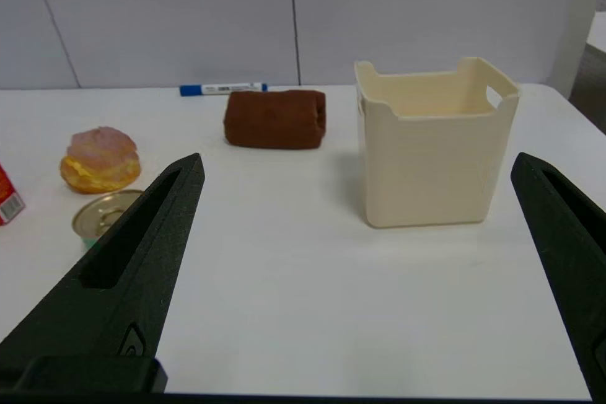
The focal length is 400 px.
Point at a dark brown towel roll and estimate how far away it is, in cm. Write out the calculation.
Pixel: (276, 119)
Edges: (274, 92), (274, 148)
Apparent size = 148 - 92 = 56 px
Physical size ~ 6.9 cm
Distance = focal length * physical size / apparent size = 400 * 6.9 / 56 = 49.3 cm
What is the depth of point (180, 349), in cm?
27.1
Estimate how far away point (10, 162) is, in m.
0.503
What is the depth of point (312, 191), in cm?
41.7
